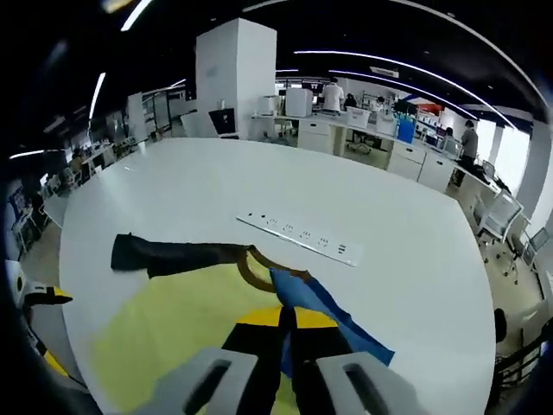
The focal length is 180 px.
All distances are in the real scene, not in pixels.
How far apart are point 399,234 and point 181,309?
0.501m

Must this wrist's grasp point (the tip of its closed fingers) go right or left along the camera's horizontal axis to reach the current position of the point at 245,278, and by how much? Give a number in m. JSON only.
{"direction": "left", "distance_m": 0.077}

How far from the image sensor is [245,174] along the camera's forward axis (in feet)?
2.055

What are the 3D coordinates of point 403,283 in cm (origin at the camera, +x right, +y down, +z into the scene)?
(23.3, 12.1, 28.8)

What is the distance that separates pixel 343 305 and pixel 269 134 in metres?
2.917

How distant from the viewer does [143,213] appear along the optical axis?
440 millimetres

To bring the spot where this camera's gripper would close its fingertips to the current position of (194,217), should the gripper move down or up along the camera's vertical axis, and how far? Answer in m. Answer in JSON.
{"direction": "up", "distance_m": 0.066}

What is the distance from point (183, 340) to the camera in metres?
0.197

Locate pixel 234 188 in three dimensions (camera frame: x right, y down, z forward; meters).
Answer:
(-0.155, -0.101, 0.542)

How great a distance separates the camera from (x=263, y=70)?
2.075 m

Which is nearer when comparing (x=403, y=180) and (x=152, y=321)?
(x=152, y=321)

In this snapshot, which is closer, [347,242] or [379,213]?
[347,242]

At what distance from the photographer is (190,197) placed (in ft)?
1.655

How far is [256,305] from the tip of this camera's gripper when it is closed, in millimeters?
157

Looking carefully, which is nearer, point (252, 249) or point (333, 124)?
point (252, 249)

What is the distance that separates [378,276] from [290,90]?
2217 millimetres

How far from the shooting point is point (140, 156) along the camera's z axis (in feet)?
3.263

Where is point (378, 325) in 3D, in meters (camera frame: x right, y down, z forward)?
(0.150, 0.166, 0.229)

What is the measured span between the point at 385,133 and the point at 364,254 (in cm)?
196.0

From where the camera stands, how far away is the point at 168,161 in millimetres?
803

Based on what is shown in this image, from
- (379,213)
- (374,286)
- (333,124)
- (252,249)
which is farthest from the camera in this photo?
(333,124)

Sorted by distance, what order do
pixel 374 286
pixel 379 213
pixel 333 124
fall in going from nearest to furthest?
pixel 374 286 → pixel 379 213 → pixel 333 124

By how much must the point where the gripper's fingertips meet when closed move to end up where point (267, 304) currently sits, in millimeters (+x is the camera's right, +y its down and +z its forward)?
(-38, 72, 130)

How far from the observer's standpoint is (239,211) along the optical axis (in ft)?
1.486

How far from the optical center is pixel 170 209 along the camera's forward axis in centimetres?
45.6

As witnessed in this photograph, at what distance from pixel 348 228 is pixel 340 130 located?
2.323 m

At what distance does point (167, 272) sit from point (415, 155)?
85.82 inches
